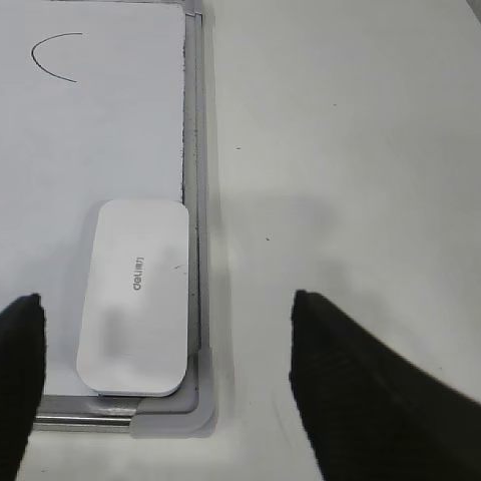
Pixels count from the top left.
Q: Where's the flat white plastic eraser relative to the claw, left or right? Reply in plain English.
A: Easy: left.
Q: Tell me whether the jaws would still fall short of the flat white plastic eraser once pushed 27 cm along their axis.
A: no
